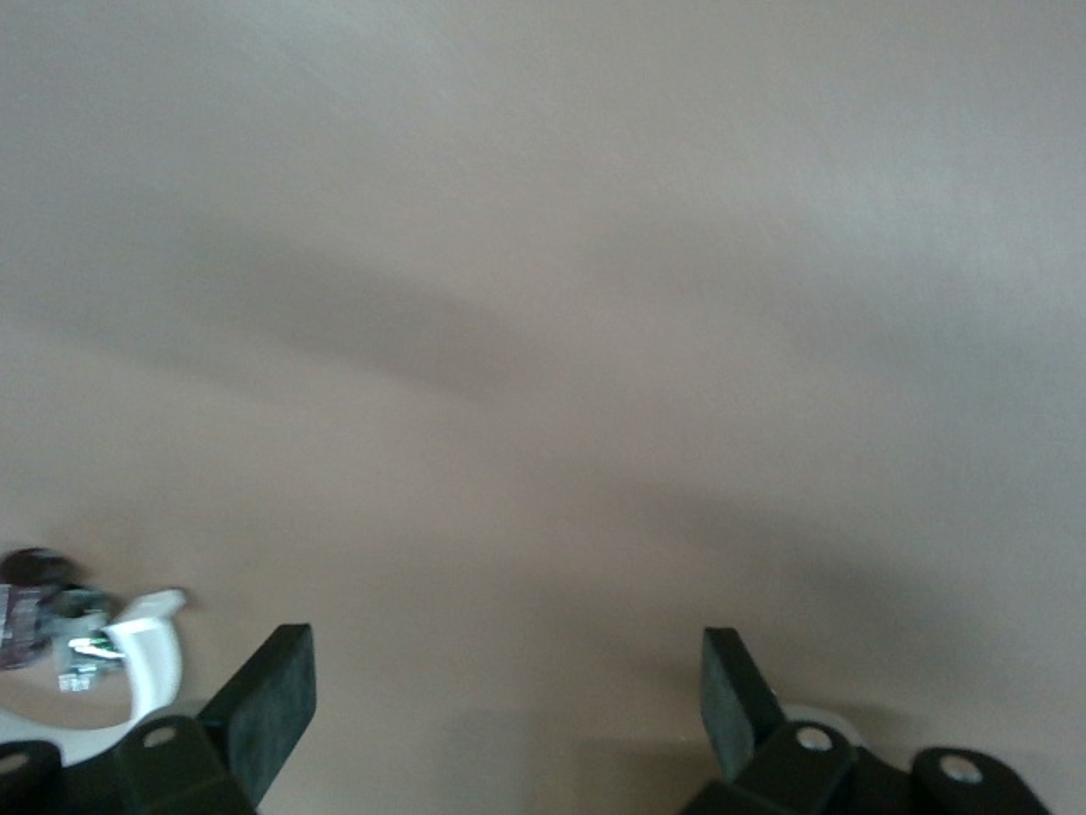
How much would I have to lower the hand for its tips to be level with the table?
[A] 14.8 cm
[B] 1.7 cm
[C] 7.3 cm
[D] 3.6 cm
A

